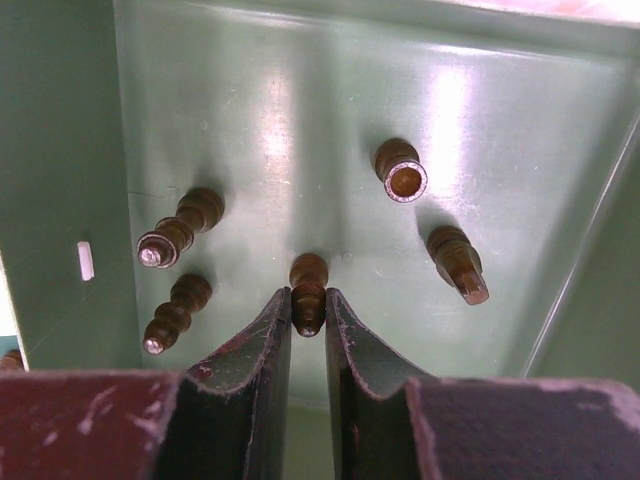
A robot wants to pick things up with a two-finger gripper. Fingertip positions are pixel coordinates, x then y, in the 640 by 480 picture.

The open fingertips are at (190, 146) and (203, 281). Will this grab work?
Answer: Yes

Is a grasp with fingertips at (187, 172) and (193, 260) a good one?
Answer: Yes

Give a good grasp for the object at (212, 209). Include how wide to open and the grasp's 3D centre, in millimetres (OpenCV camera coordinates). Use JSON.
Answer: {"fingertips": [[186, 158], [193, 271]], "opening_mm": 45, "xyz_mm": [-49, -9, 147]}

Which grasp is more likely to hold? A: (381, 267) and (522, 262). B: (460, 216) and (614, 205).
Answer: A

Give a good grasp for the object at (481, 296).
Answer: [[404, 250], [499, 253]]

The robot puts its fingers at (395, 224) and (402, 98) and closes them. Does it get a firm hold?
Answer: Yes

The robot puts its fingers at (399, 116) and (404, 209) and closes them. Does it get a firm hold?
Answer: Yes

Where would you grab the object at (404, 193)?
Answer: [[354, 186], [444, 142]]

